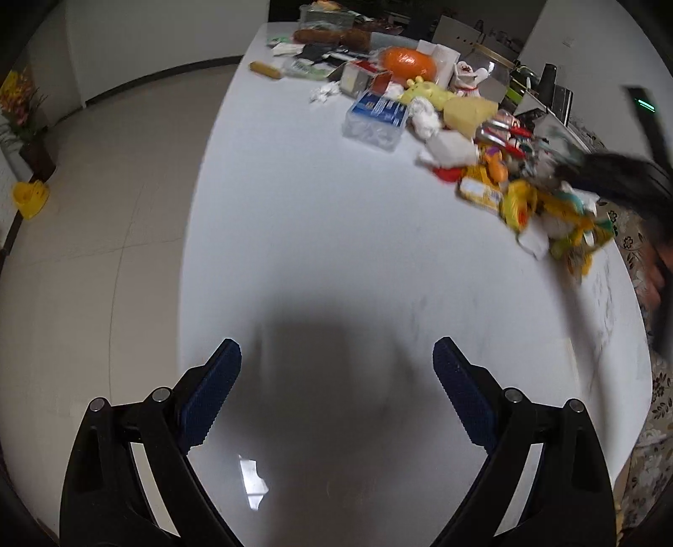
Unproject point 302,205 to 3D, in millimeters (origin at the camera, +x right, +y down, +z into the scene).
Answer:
(-29, -55, 201)

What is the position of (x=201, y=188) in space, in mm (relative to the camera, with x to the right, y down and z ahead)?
(-121, -75, 195)

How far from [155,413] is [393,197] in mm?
227

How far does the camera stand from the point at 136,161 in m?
1.125

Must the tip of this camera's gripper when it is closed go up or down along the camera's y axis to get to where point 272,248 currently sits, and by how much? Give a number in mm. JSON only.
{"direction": "up", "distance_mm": 52}

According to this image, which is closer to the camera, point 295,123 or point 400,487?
point 400,487

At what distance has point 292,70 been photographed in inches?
12.28

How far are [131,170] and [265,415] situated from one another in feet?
5.567

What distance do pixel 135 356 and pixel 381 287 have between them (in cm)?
101.4

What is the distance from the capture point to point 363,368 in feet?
0.498

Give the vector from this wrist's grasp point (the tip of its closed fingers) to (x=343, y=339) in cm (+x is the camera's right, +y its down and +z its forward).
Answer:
(0.3, 0.6, 2.8)

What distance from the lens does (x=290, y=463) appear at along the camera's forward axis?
0.386 ft

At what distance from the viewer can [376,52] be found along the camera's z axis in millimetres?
319

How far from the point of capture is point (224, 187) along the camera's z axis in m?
0.199

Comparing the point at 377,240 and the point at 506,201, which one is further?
the point at 506,201

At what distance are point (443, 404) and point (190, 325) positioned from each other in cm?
17.4

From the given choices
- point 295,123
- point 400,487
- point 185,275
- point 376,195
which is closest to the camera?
point 400,487

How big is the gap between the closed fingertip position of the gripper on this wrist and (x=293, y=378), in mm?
40

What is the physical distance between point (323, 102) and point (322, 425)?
35.5 cm

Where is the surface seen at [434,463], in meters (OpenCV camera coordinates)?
(0.062, 0.124, 0.127)

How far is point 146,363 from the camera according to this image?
720 mm

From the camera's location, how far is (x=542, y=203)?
0.235 m

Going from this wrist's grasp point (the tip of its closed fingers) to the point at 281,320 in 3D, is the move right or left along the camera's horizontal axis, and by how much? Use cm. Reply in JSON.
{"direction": "left", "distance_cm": 3.6}

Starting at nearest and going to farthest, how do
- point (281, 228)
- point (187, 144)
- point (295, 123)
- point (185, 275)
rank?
point (185, 275), point (281, 228), point (295, 123), point (187, 144)

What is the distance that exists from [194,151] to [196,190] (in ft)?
4.579

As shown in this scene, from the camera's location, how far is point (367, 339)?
16.1 centimetres

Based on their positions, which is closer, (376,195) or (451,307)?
(451,307)
